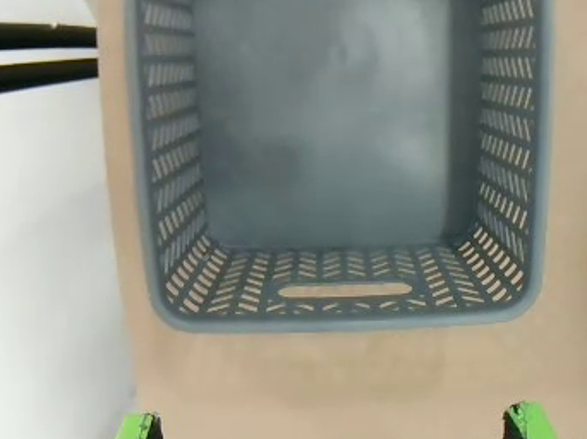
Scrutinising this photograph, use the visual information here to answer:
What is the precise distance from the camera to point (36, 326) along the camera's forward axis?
0.796 metres

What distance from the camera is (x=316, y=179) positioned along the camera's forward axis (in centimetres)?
44.8

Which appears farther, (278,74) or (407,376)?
(407,376)

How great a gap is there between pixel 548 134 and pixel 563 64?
138 millimetres

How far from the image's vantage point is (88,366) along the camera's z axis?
95.8 centimetres

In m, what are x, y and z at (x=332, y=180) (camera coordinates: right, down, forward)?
(0.028, -0.028, 0.448)

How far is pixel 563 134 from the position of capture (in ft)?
1.418

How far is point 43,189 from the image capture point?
0.879 meters

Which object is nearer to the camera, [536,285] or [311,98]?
[536,285]

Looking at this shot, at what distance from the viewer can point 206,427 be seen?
1.682 ft

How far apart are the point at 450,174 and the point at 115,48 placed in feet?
0.861

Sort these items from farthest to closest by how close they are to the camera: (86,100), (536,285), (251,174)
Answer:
(86,100)
(251,174)
(536,285)

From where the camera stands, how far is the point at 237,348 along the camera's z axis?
1.615ft

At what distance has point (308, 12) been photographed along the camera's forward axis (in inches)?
16.49

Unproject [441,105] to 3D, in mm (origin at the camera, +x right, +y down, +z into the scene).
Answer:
(104, -82, 430)

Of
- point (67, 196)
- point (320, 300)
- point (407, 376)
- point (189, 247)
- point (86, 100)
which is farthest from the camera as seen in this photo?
point (86, 100)

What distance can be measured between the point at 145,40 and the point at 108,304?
2.685 ft

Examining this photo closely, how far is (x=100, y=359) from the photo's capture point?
101.2cm

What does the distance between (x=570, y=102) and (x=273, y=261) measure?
249mm

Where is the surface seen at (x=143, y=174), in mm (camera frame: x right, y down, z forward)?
(-81, -25, 330)

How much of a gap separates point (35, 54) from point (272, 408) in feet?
1.274

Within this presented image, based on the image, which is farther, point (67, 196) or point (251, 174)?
point (67, 196)

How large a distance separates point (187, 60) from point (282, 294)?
17.1 centimetres
